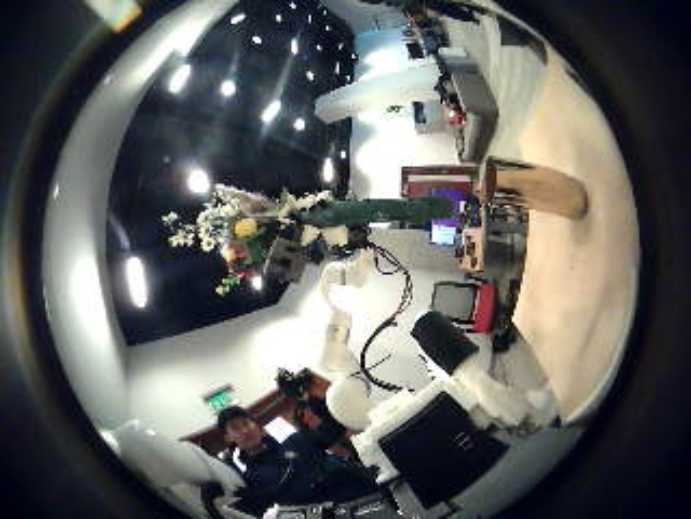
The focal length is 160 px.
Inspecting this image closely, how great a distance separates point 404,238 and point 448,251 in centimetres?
63.7

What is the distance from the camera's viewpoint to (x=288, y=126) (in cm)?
268.9

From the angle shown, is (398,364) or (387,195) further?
(387,195)

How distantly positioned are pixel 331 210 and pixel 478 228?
1.403 meters

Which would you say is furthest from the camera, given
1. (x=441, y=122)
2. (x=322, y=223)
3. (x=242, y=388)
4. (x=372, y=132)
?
(x=372, y=132)

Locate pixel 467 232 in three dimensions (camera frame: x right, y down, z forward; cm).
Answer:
(129.6, -23.3, 139.8)

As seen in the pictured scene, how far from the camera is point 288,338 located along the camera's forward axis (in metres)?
2.078

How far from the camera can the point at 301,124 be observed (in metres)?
2.927

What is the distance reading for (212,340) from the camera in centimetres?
166.6

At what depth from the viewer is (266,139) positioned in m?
2.404

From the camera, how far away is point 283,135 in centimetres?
267.3

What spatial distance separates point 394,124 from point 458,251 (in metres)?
3.939

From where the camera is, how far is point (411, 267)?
7.471 ft

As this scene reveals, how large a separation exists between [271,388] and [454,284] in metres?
2.202

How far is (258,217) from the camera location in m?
0.312

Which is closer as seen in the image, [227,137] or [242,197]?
[242,197]

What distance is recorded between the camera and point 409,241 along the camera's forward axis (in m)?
2.258

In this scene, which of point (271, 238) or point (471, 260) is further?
point (471, 260)

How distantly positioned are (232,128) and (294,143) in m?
1.368

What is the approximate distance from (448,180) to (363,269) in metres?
4.043

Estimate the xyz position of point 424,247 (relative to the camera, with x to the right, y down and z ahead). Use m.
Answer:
(1.183, -0.109, 2.154)

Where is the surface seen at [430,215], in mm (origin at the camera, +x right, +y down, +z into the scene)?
(130, -58, 214)

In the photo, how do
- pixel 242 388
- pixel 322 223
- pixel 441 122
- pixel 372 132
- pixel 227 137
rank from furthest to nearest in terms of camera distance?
pixel 372 132, pixel 441 122, pixel 227 137, pixel 242 388, pixel 322 223
